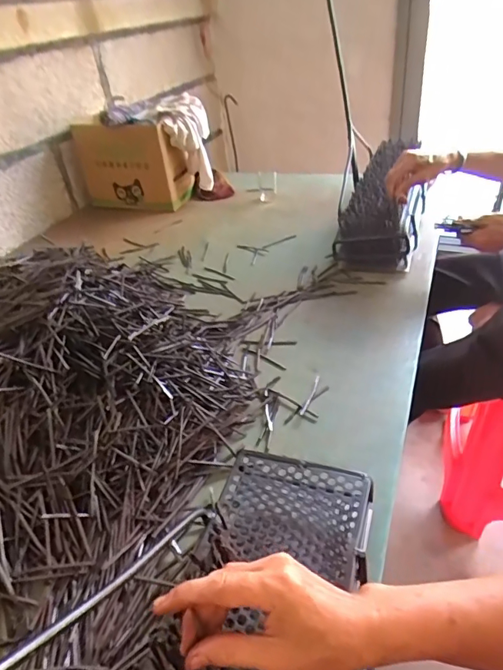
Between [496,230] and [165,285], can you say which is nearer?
[496,230]

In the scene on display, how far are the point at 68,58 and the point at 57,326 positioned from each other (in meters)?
1.148

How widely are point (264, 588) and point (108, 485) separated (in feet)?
1.061

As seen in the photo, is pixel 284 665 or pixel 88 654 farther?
pixel 88 654

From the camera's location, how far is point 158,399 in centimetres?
64.7

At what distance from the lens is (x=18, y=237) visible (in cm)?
134.1

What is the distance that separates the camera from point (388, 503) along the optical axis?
550 mm

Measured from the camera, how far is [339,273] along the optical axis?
1003 mm

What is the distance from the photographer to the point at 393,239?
933 mm

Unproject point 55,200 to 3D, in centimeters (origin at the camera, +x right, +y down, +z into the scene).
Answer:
(-59.5, -41.0, 143.7)

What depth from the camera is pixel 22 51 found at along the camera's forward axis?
1.237 meters

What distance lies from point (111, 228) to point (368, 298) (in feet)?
2.711

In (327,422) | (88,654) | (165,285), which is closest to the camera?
(88,654)

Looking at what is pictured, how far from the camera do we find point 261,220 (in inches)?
51.80

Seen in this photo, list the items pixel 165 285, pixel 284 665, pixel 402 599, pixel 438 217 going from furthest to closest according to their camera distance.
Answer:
1. pixel 438 217
2. pixel 165 285
3. pixel 402 599
4. pixel 284 665

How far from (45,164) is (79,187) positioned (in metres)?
0.135

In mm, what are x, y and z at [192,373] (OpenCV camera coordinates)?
(-85, 56, 681)

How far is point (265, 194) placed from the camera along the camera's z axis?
1.404m

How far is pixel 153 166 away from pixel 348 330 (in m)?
0.844

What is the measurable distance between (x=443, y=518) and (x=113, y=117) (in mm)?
1351

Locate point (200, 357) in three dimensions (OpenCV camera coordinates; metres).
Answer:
(-0.078, 0.035, 0.724)

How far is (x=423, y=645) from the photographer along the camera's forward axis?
0.307 metres
